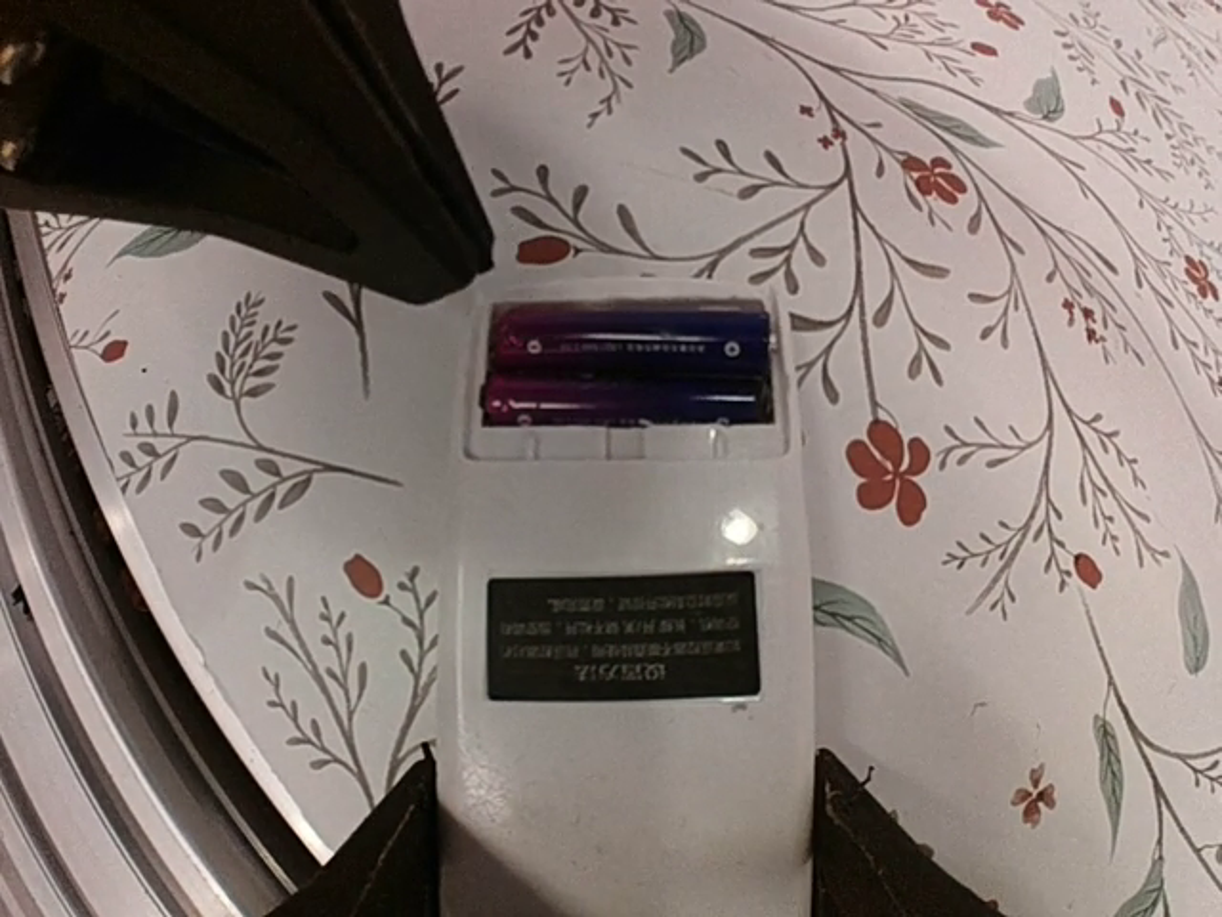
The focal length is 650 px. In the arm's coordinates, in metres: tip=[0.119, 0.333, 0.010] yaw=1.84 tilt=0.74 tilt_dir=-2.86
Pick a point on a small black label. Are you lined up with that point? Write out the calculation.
Small black label: pixel (596, 639)
Where the gripper would land if lowered vertically: (622, 787)
Gap right in the picture ~ -0.003 m
Gap up in the picture ~ 0.024 m
Picture right, in the arm's axes = (cos(yaw), sin(yaw)) = (cos(1.84), sin(1.84)) = (-0.266, 0.964)
Picture up, in the arm's axes = (-sin(yaw), cos(yaw)) = (-0.964, -0.266)
Move = gap right * picture right + gap up * picture up = -0.003 * (-0.266, 0.964) + 0.024 * (-0.964, -0.266) = (-0.022, -0.009) m
New position = tip + move = (0.119, 0.333) + (-0.022, -0.009) = (0.097, 0.324) m
Distance to move = sqrt((-0.022)**2 + (-0.009)**2) = 0.024 m
Lined up (within 0.02 m)? 0.024 >= 0.02, so no
